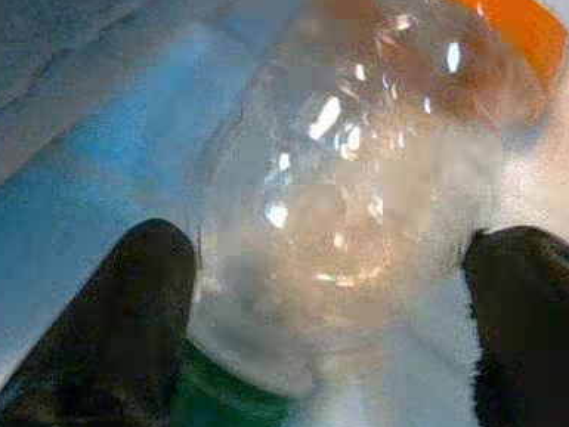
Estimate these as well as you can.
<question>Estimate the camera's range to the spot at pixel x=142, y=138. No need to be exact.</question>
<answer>I'd say 0.14m.</answer>
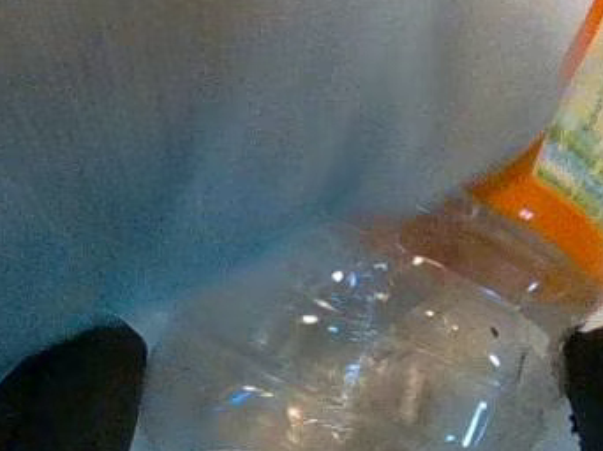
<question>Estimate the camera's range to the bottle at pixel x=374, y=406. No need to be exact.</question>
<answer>I'd say 0.10m.</answer>
